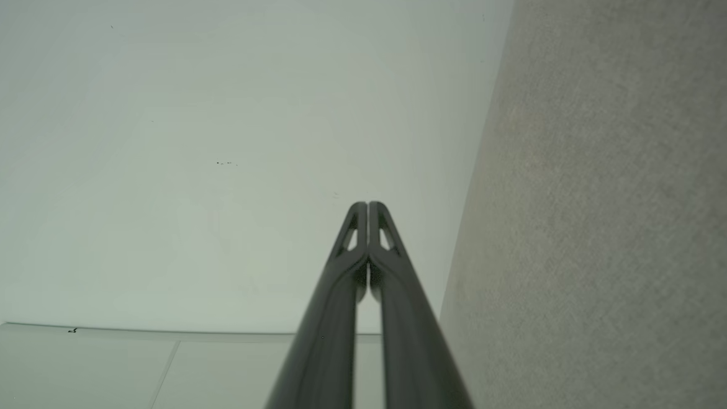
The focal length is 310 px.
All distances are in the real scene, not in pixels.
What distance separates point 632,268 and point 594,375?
8.1 cm

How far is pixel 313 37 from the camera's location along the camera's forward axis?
20.51 inches

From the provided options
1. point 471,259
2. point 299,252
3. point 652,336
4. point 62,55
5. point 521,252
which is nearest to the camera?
point 652,336

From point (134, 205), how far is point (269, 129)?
454 millimetres

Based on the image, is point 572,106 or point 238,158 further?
point 238,158

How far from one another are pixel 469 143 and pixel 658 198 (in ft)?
1.665

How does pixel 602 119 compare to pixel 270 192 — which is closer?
pixel 602 119

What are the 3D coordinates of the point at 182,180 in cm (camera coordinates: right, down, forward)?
(-43.9, -5.8, 72.7)

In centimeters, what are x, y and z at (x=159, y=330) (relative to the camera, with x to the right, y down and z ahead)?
(-73.3, 45.2, 107.8)

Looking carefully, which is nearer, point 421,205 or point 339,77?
point 339,77

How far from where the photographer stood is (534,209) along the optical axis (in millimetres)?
254

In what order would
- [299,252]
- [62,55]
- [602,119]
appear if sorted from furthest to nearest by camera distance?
[299,252]
[62,55]
[602,119]

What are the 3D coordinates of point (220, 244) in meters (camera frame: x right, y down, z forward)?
(-0.406, 0.113, 0.855)

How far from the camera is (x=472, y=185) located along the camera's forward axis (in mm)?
426

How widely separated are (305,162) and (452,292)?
405mm

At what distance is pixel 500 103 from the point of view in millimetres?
326

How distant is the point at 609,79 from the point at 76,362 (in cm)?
135.3

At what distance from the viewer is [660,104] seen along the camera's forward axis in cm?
14.0

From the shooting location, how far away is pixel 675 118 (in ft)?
0.436

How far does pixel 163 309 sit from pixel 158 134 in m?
0.712

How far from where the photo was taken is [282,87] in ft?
1.897

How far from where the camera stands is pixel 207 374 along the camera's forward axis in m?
0.901

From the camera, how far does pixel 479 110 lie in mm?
586
